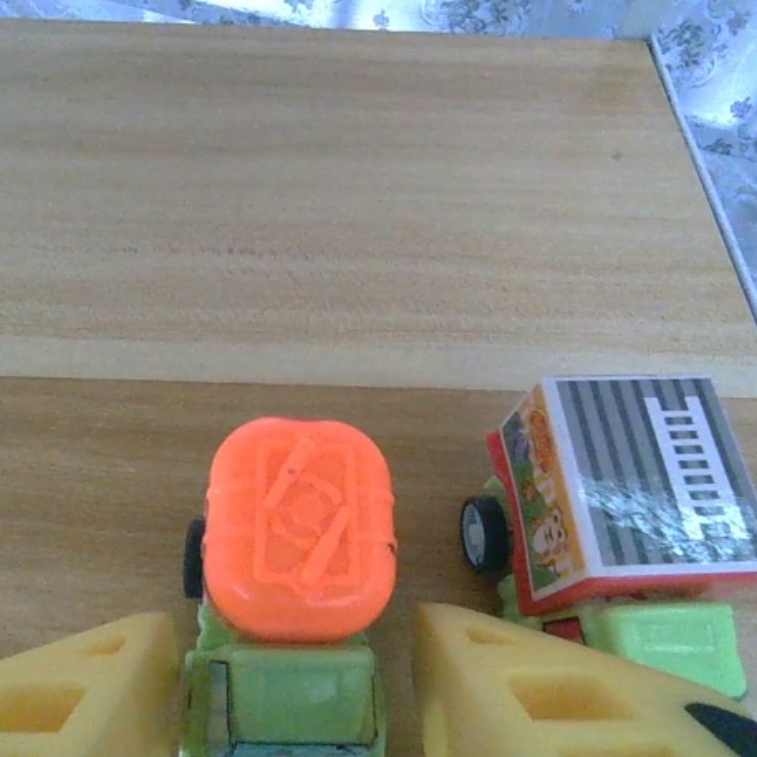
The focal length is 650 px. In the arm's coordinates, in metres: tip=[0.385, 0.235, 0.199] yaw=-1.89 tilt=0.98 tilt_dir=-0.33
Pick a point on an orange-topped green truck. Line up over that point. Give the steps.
Orange-topped green truck: at (302, 527)
Where the gripper would land: (296, 639)
Gap right in the picture ≈ 0.001 m
Gap up in the picture ≈ 0.010 m
Picture right, in the arm's axes = (cos(yaw), sin(yaw)) = (cos(-1.89), sin(-1.89)) = (-0.314, -0.949)
Picture up, in the arm's axes = (-sin(yaw), cos(yaw)) = (0.949, -0.314)
Move = gap right × picture right + gap up × picture up = 0.001 × (-0.314, -0.949) + 0.010 × (0.949, -0.314) = (0.009, -0.004) m
Goal = tip + move = (0.385, 0.235) + (0.009, -0.004) = (0.394, 0.231) m
Distance to move = √(0.009² + (-0.004)²) = 0.010 m
Already lined up (within 0.02 m)? 0.010 < 0.02, so yes
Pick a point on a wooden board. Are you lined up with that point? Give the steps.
Wooden board: at (222, 196)
Where the gripper would land: (296, 639)
Gap right in the picture ≈ -0.015 m
Gap up in the picture ≈ 0.102 m
Picture right, in the arm's axes = (cos(yaw), sin(yaw)) = (cos(-1.89), sin(-1.89)) = (-0.314, -0.949)
Picture up, in the arm's axes = (-sin(yaw), cos(yaw)) = (0.949, -0.314)
Move = gap right × picture right + gap up × picture up = -0.015 × (-0.314, -0.949) + 0.102 × (0.949, -0.314) = (0.102, -0.018) m
Goal = tip + move = (0.385, 0.235) + (0.102, -0.018) = (0.487, 0.217) m
Distance to move = √(0.102² + (-0.018)²) = 0.104 m
Lined up (within 0.02 m)? 0.104 ≥ 0.02, so no
